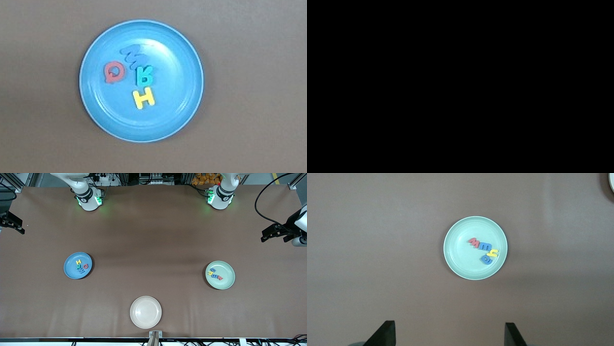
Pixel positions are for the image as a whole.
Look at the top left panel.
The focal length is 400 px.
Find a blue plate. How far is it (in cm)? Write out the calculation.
Location: (177, 92)
Edge pixels: (78, 81), (203, 81)
Span in the image = 203 - 78 = 125 px
Physical span ≈ 19.9 cm
Distance from the camera = focal length · physical span / span in the image = 400 · 19.9 / 125 = 63.7 cm
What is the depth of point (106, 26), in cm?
65.4
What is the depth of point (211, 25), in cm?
66.2
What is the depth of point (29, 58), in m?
0.651
